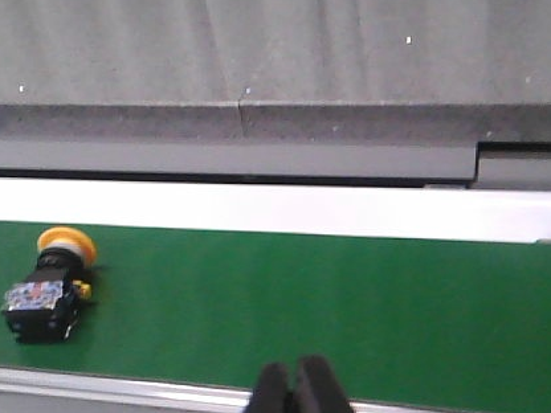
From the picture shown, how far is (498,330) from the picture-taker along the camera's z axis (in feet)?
1.243

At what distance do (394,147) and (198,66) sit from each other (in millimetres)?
239

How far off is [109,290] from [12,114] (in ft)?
1.063

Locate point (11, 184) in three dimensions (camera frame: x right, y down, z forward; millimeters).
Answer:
(-290, -24, 729)

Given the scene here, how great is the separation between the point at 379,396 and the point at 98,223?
390 millimetres

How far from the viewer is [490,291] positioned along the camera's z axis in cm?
40.6

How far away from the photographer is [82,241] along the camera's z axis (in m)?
0.468

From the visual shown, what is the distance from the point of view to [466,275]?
1.384 feet

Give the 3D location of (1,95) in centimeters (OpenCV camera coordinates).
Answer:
(-28.7, -11.6, 70.2)

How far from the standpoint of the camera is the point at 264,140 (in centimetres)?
64.9

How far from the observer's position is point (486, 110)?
57.4 centimetres

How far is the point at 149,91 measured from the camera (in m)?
0.673

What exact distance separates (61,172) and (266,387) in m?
0.679

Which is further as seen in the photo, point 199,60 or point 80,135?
point 199,60

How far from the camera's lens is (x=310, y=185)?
67.4 cm

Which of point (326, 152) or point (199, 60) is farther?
point (199, 60)

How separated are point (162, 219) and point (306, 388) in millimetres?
558

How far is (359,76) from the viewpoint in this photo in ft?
2.145

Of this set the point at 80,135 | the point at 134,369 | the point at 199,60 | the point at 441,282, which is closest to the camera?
the point at 134,369

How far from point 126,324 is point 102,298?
3.6cm

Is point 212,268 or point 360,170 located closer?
point 212,268

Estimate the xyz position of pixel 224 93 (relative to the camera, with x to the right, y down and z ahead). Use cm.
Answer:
(-5.0, -11.1, 65.0)

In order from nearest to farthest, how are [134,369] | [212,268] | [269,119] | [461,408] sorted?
[461,408], [134,369], [212,268], [269,119]
